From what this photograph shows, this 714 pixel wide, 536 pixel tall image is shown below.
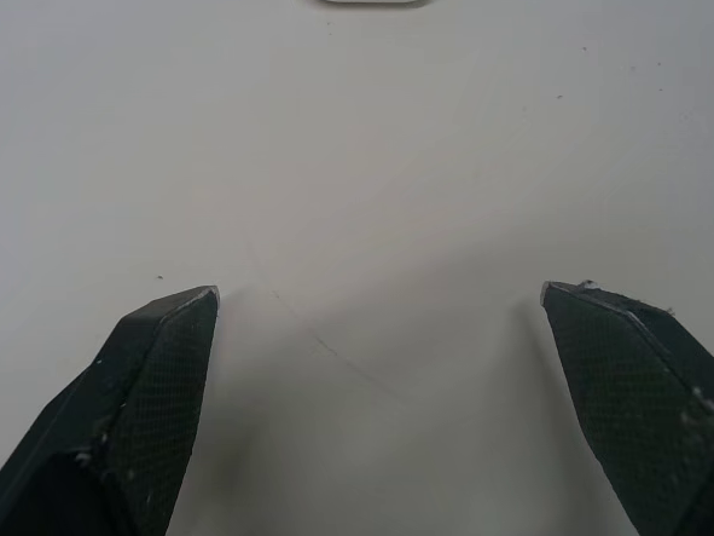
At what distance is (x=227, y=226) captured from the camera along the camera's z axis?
0.117 meters

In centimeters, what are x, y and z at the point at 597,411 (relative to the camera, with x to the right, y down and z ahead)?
(4.0, 2.4, 8.1)

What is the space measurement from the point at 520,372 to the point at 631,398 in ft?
0.106

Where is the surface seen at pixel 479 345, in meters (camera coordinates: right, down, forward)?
(0.027, 0.017, 0.106)

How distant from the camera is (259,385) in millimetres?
100

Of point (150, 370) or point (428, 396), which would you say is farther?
point (428, 396)

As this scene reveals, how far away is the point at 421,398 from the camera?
0.331 feet

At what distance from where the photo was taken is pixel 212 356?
0.335 feet

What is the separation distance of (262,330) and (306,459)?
0.029 meters

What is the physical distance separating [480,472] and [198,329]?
61 mm

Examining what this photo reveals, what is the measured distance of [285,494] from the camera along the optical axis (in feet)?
0.294

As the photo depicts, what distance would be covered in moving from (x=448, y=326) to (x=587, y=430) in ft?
0.114

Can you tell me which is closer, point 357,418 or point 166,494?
point 166,494

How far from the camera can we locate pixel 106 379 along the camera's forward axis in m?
0.063

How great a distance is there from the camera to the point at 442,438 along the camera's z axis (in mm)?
97

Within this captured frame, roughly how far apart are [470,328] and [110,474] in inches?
2.98

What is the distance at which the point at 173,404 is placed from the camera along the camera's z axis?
0.074 meters

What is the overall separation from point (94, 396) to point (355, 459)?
52mm

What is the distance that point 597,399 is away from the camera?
8.1cm

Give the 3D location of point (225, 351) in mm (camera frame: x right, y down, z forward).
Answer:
(-29, 18, 103)

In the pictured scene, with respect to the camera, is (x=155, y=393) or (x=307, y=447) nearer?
(x=155, y=393)
